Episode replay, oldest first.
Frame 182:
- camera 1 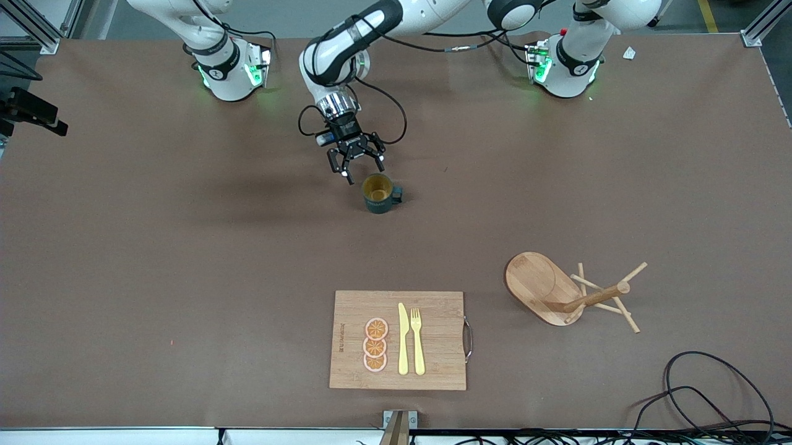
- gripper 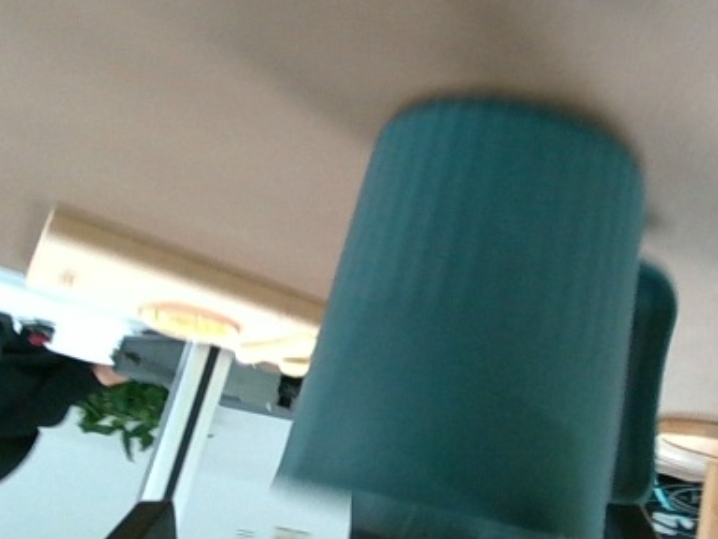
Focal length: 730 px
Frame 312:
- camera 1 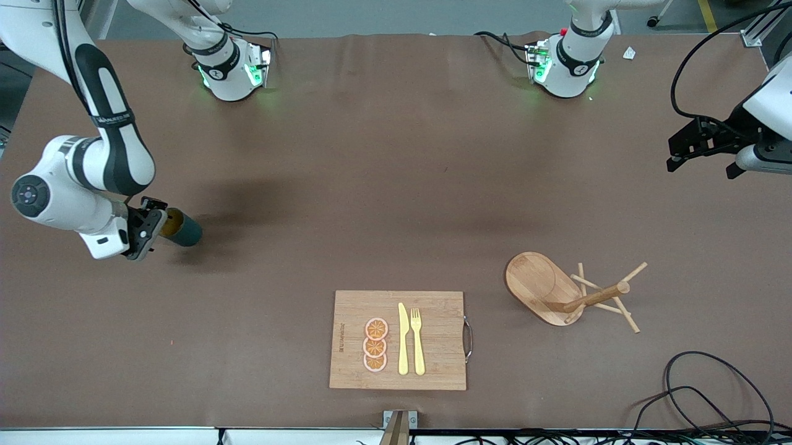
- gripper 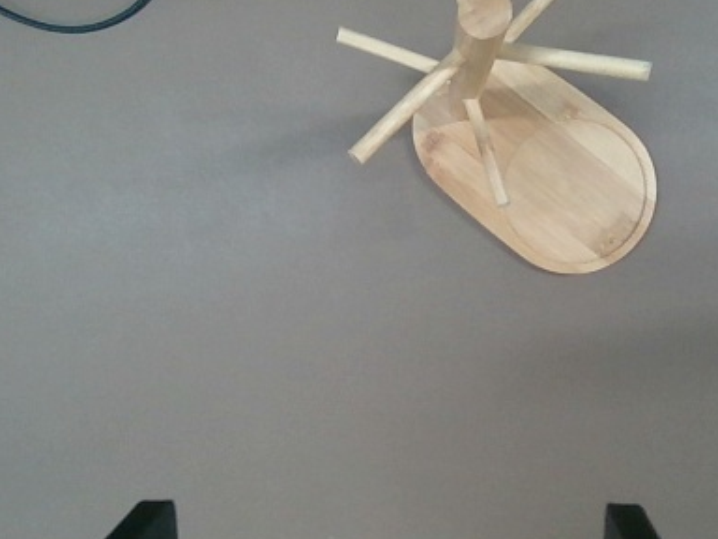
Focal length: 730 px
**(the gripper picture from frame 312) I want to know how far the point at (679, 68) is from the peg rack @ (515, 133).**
15.0 centimeters

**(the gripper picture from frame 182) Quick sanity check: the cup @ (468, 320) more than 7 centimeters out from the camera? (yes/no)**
yes

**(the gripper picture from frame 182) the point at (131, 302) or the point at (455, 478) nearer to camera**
the point at (455, 478)

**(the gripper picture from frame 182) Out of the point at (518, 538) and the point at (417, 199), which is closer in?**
the point at (518, 538)

